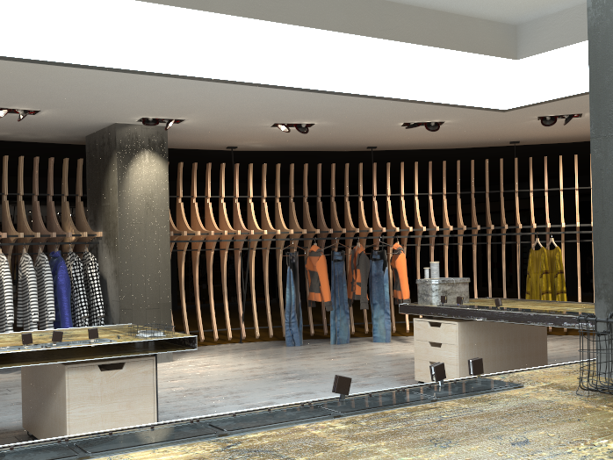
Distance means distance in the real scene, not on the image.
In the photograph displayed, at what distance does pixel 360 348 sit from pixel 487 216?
277cm

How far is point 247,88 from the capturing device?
7.16 metres

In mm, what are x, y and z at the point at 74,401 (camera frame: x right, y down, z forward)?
(-1385, 1024, 4594)

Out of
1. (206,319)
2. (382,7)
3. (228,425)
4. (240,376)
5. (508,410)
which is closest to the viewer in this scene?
(228,425)

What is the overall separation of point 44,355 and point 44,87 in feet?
9.95

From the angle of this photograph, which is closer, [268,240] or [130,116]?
[130,116]

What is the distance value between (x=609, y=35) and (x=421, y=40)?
6.05 feet

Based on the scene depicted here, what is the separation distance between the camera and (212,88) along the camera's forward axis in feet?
23.3

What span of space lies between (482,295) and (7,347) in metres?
17.0

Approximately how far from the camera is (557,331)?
11.6 meters

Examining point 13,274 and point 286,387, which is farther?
point 13,274

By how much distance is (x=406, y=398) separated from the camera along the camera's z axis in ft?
8.88

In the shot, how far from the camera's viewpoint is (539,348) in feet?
23.7

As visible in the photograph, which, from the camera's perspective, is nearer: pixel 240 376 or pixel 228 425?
pixel 228 425

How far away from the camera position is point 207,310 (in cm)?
1724

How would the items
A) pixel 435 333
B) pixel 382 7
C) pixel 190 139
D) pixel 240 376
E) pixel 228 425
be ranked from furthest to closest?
pixel 190 139 > pixel 240 376 > pixel 435 333 > pixel 382 7 > pixel 228 425

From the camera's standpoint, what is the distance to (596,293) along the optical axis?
3175 mm

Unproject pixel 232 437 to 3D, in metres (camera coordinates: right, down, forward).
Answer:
(-0.22, 0.60, 2.24)

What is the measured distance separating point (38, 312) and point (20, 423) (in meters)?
2.74

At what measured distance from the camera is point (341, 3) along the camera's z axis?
14.9ft

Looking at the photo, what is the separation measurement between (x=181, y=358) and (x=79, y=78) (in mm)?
4003

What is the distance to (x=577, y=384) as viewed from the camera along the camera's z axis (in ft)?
9.83

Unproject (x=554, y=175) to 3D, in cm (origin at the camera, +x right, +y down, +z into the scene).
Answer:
(585, -129, 1854)
